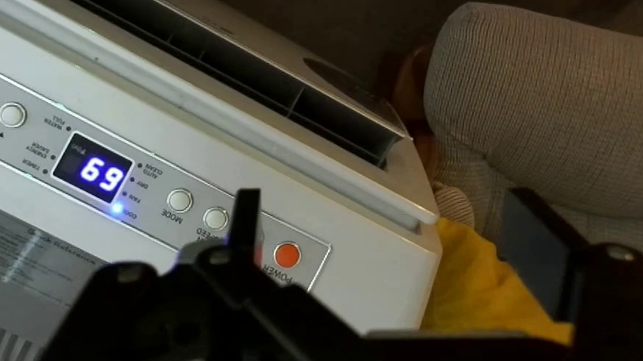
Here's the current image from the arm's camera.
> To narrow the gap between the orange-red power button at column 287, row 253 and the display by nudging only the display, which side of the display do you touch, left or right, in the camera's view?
Left.
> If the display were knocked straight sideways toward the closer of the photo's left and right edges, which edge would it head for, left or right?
Left.
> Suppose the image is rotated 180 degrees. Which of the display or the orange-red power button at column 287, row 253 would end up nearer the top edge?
The orange-red power button.
